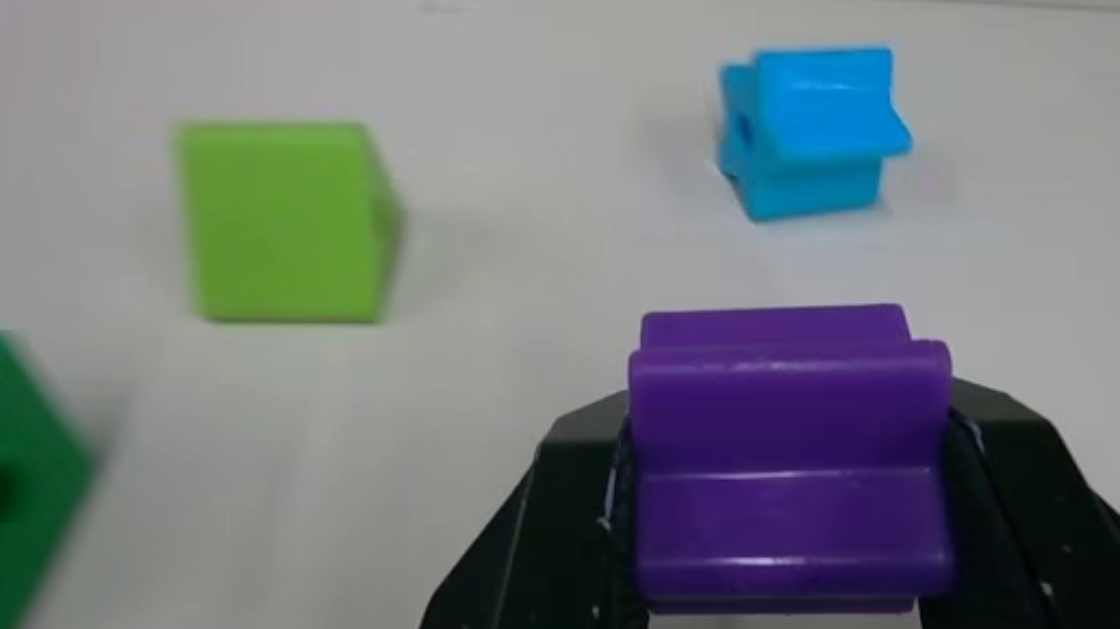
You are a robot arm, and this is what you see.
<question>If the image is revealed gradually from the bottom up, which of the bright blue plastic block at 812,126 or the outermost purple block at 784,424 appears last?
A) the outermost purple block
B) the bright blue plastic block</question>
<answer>B</answer>
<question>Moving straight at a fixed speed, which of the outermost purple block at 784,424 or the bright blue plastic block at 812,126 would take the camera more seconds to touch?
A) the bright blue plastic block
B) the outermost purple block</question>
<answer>A</answer>
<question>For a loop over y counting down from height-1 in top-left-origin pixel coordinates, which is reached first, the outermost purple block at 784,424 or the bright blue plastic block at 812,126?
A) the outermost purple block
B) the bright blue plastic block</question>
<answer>A</answer>
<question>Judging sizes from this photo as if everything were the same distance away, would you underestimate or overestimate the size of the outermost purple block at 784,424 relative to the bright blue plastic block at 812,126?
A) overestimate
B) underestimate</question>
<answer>A</answer>
